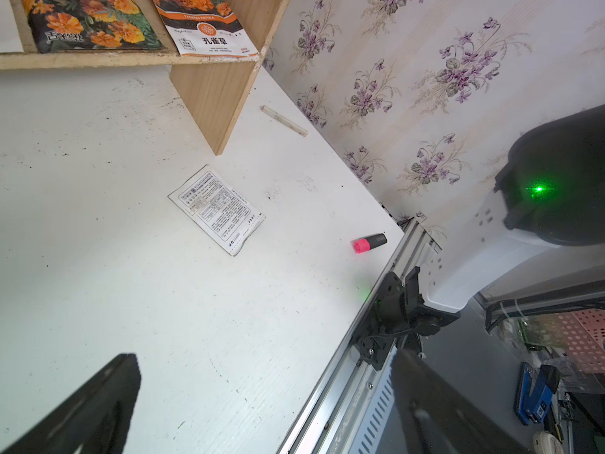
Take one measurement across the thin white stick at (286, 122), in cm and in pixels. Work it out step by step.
True size ≈ 13.4 cm
Opposite edges: (261, 106), (306, 135)
Size in pixels = √((306 − 261)² + (135 − 106)²) = 54 px
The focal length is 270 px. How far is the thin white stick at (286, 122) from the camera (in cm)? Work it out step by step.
Depth = focal length × true size / size in pixels = 270 × 13.4 / 54 = 67.0 cm
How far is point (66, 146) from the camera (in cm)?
41.0
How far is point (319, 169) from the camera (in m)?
0.654
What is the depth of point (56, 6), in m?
0.237
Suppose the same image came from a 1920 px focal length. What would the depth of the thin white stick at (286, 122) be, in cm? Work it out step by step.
Depth = focal length × true size / size in pixels = 1920 × 13.4 / 54 = 476.4 cm
